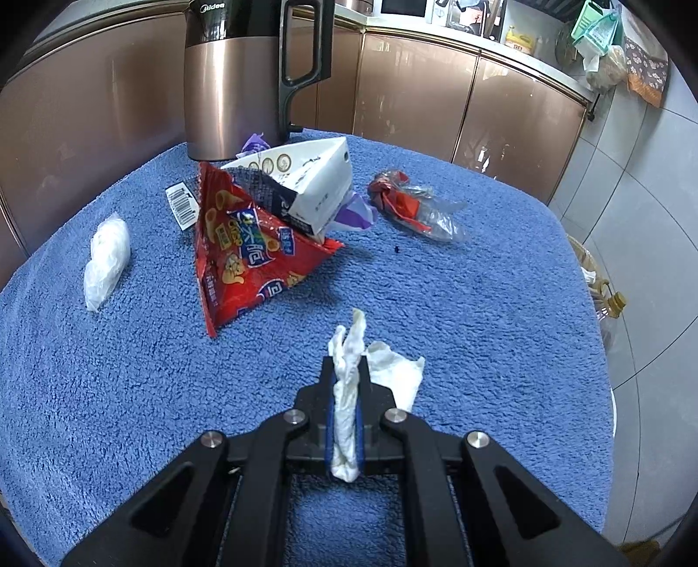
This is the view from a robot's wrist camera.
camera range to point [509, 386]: 122 mm.
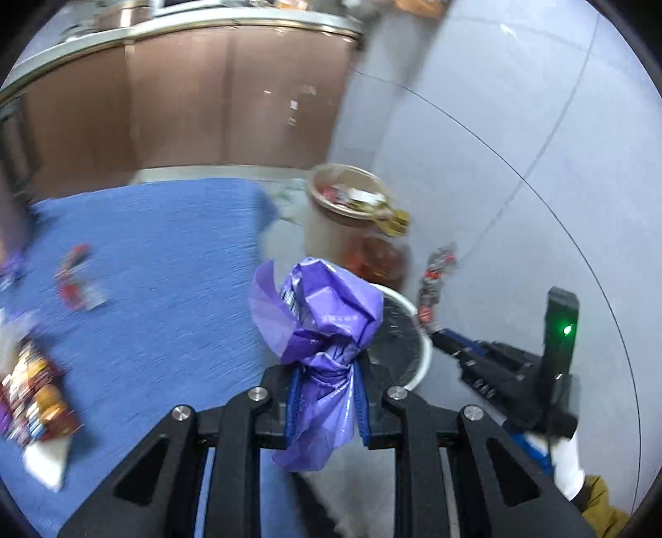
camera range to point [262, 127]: 876 mm.
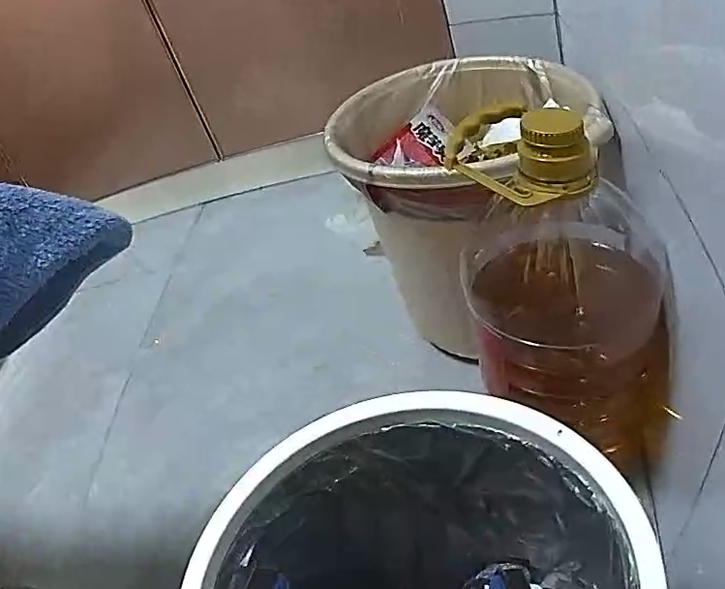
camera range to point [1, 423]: 877 mm.
